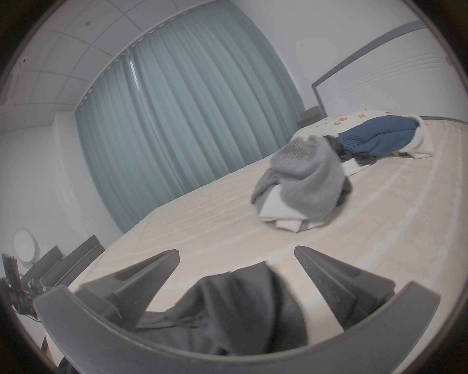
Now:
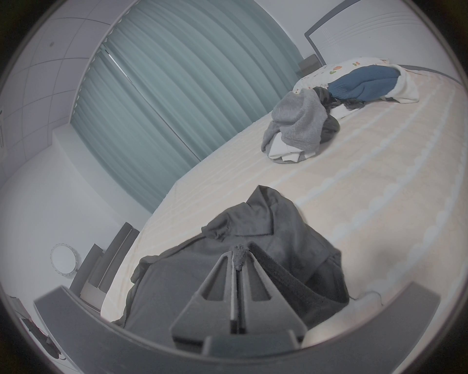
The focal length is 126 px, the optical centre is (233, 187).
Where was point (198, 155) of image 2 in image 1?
[184, 186]
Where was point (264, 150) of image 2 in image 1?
[253, 203]
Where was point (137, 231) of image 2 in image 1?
[102, 250]
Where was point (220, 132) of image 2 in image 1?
[212, 168]
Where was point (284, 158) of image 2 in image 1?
[278, 224]
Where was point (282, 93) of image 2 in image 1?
[280, 139]
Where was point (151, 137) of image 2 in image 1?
[141, 155]
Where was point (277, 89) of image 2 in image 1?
[275, 135]
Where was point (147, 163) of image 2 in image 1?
[131, 180]
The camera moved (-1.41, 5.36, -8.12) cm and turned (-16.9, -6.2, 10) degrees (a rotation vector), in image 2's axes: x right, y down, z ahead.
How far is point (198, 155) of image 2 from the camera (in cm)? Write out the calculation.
Match in image 1: (184, 186)
Lens distortion: small
With the camera's turn undone = (184, 186) rotated by (16.9, 6.2, -10) degrees = (195, 156)
Shift in x = 195 − 198 = -3 px, too small to triangulate
Depth by eye ≈ 155.1 cm
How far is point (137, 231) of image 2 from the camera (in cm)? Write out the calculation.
Match in image 1: (102, 250)
Lens distortion: too large to triangulate
Depth by eye ≈ 184.9 cm
